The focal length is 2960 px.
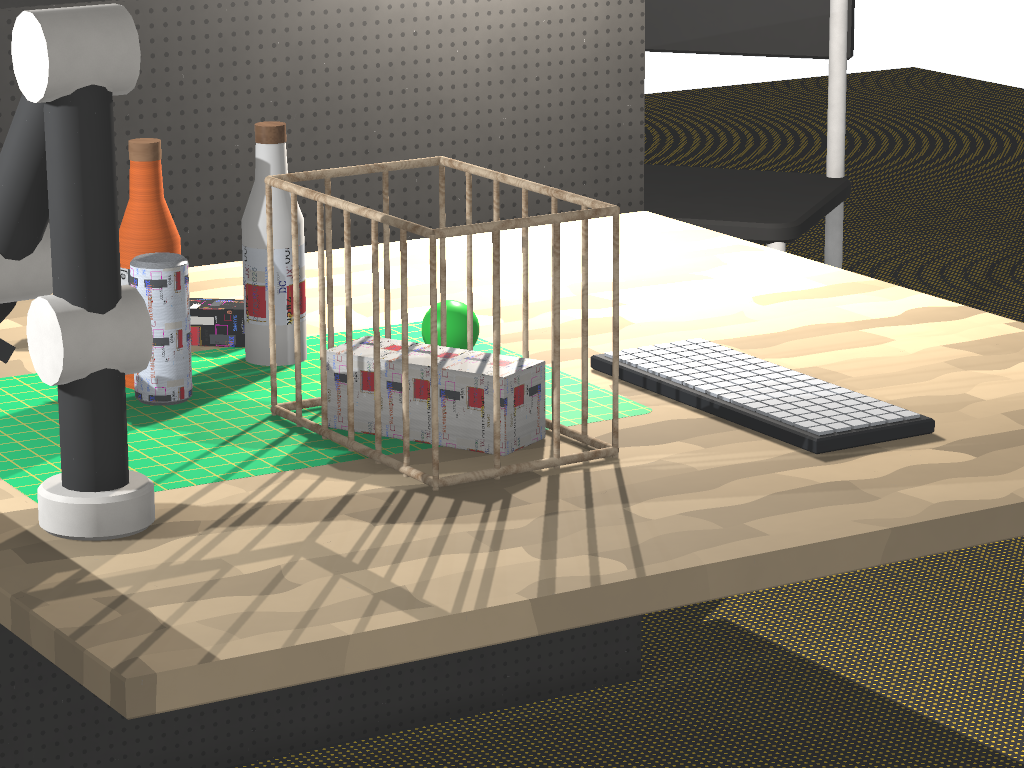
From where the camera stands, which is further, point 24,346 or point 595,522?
point 24,346

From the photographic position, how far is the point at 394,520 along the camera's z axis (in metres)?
2.370

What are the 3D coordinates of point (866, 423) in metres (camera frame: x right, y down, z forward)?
(0.309, 0.034, 2.583)

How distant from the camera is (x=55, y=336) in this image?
2.285 meters

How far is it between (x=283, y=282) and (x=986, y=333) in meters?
0.710

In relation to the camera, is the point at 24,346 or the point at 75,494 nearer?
the point at 75,494

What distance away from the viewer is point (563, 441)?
2595 mm

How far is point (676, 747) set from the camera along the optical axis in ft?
11.625

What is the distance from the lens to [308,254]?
3.364 metres

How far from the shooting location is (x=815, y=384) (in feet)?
8.908

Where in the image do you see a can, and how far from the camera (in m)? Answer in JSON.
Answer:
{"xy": [168, 328], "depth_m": 2.698}

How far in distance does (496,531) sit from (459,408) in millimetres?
244

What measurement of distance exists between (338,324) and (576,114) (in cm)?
63.3

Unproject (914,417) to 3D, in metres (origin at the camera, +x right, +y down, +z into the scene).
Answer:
(0.354, 0.030, 2.610)

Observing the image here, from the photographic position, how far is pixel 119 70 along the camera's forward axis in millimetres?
2258

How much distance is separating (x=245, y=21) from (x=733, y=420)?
0.923 metres

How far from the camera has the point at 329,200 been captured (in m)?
2.533

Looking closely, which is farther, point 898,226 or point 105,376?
point 898,226

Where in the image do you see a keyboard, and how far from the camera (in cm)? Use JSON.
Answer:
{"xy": [764, 396], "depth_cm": 267.4}
